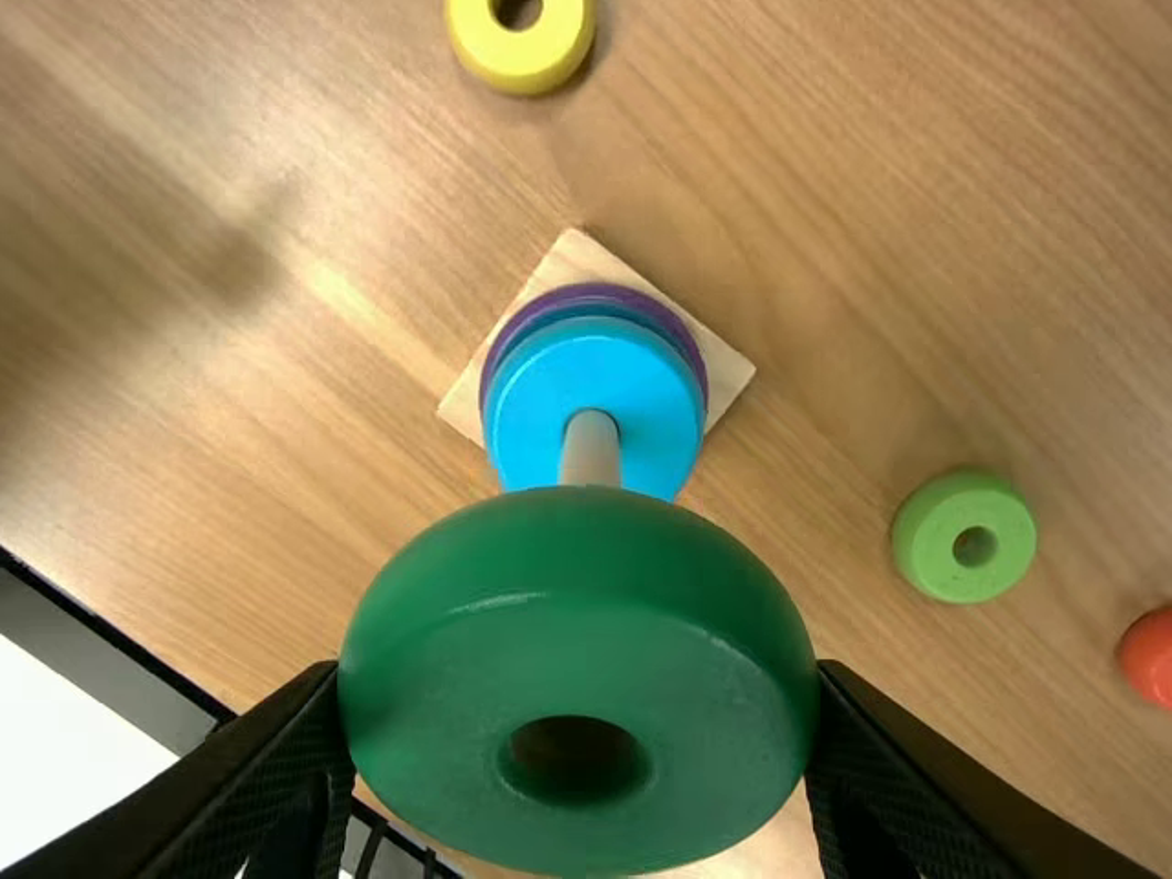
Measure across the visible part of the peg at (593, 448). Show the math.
True size ≈ 1.4 cm
Edge pixels: (563, 447), (619, 450)
Size in pixels = √((619 − 563)² + (450 − 447)²) = 56 px
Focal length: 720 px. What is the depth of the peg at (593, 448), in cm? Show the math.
Distance = focal length × true size ÷ size in pixels = 720 × 1.4 ÷ 56 = 18.0 cm
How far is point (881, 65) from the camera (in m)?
0.243
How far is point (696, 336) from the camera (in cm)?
24.9
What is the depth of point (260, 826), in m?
0.070
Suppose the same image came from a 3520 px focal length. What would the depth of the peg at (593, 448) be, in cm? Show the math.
Distance = focal length × true size ÷ size in pixels = 3520 × 1.4 ÷ 56 = 88.0 cm
